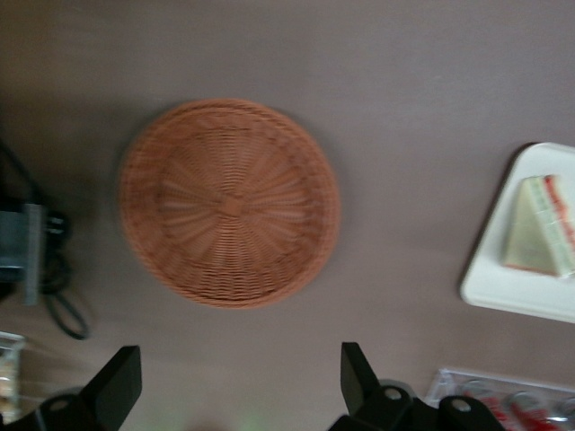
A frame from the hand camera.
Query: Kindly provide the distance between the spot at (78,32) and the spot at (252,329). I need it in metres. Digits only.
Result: 0.491
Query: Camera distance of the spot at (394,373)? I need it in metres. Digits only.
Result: 0.619
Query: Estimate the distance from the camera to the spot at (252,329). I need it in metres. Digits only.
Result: 0.588
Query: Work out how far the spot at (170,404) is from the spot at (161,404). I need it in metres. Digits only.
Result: 0.017
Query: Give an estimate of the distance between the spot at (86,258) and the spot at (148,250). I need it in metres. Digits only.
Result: 0.131
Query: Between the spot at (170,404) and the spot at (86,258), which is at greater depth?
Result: spot at (170,404)
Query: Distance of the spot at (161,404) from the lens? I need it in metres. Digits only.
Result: 0.645
